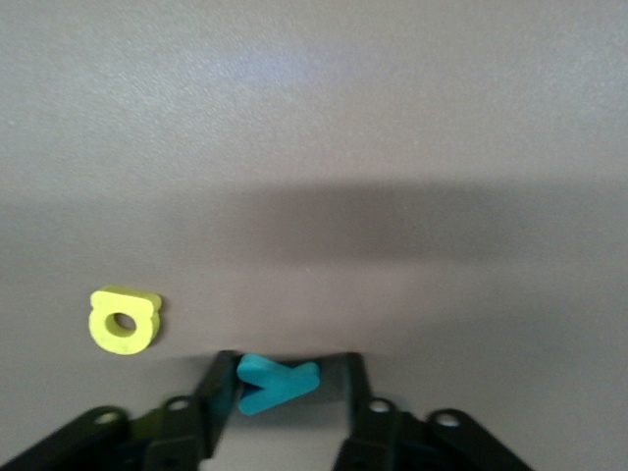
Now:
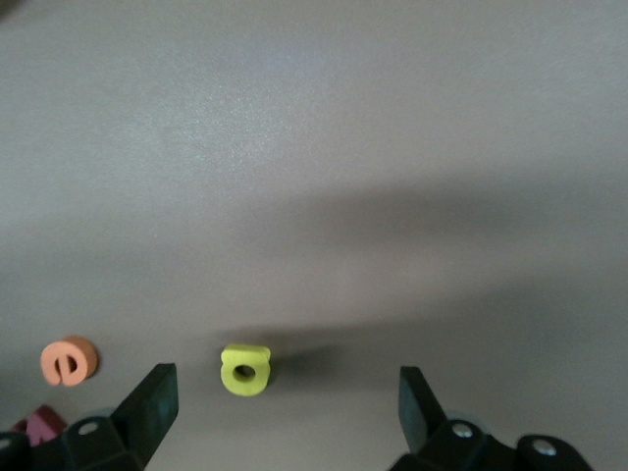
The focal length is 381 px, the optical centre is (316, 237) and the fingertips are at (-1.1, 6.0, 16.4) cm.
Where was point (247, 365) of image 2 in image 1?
[125, 313]
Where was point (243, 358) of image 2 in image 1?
[121, 304]
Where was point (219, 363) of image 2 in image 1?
[91, 308]
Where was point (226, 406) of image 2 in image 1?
[91, 363]
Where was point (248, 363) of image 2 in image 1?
[128, 311]
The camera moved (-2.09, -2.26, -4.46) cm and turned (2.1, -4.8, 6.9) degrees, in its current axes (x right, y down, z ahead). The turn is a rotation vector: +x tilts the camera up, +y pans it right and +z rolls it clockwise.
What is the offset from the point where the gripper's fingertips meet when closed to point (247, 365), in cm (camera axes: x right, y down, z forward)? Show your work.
Same point in image 1: (125, 313)
Lens distortion: small
Corrected for the turn = (125, 313) rotated by (-2.1, 4.8, -6.9) degrees = (173, 345)
Shift in x = 173 - 247 = -74 px
Pixels from centre = 173 - 316 = -143 px
Depth = (focal length * move right - pixels from centre * move ahead) / shift = (381 * (-2.09) - (-143) * (-4.46)) / (-74) = (-796.29 - 637.78) / (-74) = -1434.07 / (-74) = 19.4 cm
Right of the camera = (x - centre x) * depth / focal length = (247 - 316) * 19.4 / 381 = -3.5 cm
Down from the camera = (y - centre y) * depth / focal length = (365 - 237) * 19.4 / 381 = 6.5 cm
Offset = (right, down, depth) - fingertips = (-3.5, 6.5, 19.4) - (-1.1, 6.0, 16.4) = (-2.4, 0.5, 3.0) cm
Would the fingertips close on that exact spot? no
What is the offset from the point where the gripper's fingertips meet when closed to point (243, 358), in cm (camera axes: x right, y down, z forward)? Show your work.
Same point in image 1: (121, 304)
Lens distortion: small
Corrected for the turn = (121, 304) rotated by (-2.1, 4.8, -6.9) degrees = (168, 336)
Shift in x = 168 - 243 = -75 px
Pixels from centre = 168 - 316 = -148 px
Depth = (focal length * move right - pixels from centre * move ahead) / shift = (381 * (-2.09) - (-148) * (-4.46)) / (-75) = (-796.29 - 660.08) / (-75) = -1456.37 / (-75) = 19.4 cm
Right of the camera = (x - centre x) * depth / focal length = (243 - 316) * 19.4 / 381 = -3.7 cm
Down from the camera = (y - centre y) * depth / focal length = (358 - 237) * 19.4 / 381 = 6.2 cm
Offset = (right, down, depth) - fingertips = (-3.7, 6.2, 19.4) - (-1.1, 6.0, 16.4) = (-2.6, 0.2, 3.0) cm
Would the fingertips close on that exact spot? no
